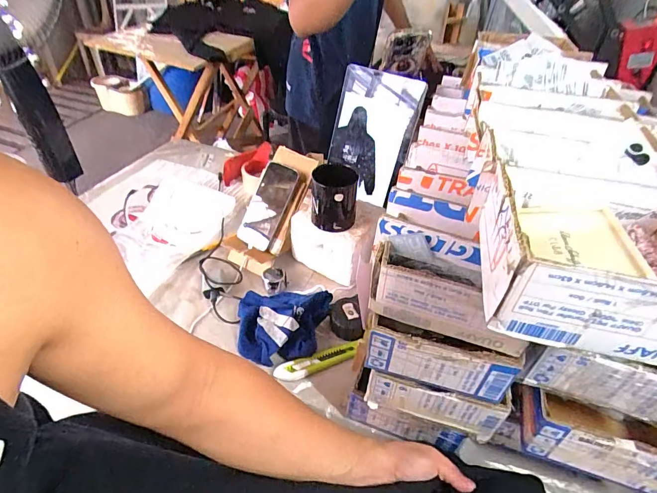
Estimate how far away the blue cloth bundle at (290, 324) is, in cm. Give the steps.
Opposite edges: (237, 314), (329, 314)
True size across the line of sight ~ 15.2 cm
Size in the image = 329 - 237 = 92 px
Focal length ~ 390 px
Distance from the camera = focal length * true size / size in the image = 390 * 15.2 / 92 = 64.4 cm
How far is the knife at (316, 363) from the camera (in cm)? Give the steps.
Opposite edges: (273, 375), (357, 348)
True size across the line of sight ~ 14.0 cm
Size in the image = sqrt((357 - 273)**2 + (375 - 348)**2) = 88 px
Distance from the camera = focal length * true size / size in the image = 390 * 14.0 / 88 = 62.0 cm
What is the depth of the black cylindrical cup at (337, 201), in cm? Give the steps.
Opposite edges: (334, 163), (334, 232)
True size across the line of sight ~ 12.3 cm
Size in the image = 232 - 163 = 69 px
Distance from the camera = focal length * true size / size in the image = 390 * 12.3 / 69 = 69.5 cm
